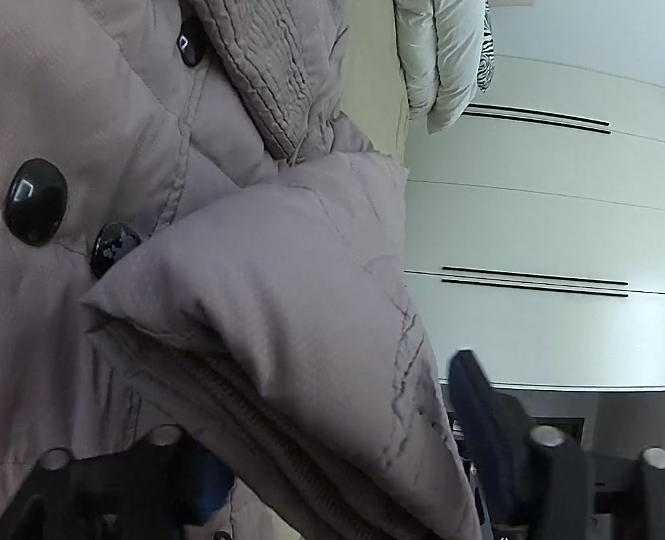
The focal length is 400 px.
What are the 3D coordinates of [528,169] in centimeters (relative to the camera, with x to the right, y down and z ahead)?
(103.7, -52.8, 190.8)

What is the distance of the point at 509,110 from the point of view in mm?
2000

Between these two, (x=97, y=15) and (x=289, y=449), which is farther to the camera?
(x=97, y=15)

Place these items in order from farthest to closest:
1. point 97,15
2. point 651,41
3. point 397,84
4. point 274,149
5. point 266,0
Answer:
point 651,41, point 397,84, point 274,149, point 266,0, point 97,15

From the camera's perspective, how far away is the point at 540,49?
1.93 meters

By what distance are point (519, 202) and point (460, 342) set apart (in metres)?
0.78

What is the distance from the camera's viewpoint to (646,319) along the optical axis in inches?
63.22

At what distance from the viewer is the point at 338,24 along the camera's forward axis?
1.296ft

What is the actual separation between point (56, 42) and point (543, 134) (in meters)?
2.33

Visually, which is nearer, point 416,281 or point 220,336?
point 220,336

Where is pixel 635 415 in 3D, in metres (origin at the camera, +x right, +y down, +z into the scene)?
(2.372, 1.195, 2.370)

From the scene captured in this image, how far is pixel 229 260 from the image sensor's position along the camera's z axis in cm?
8.9

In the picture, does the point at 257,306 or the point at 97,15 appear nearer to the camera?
the point at 257,306

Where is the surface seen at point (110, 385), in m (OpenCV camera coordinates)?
(-0.098, 0.051, 0.153)

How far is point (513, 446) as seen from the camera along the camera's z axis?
0.08 metres

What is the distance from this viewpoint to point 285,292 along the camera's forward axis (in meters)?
0.09

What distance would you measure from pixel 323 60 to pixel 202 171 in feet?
0.76

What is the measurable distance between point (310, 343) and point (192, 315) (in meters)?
0.03

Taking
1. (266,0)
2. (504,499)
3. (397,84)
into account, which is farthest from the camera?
(397,84)

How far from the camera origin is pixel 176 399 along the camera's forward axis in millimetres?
92

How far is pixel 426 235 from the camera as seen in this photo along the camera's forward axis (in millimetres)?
1940

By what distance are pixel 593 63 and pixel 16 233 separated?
282.5 cm

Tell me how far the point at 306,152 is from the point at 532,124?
2061 millimetres
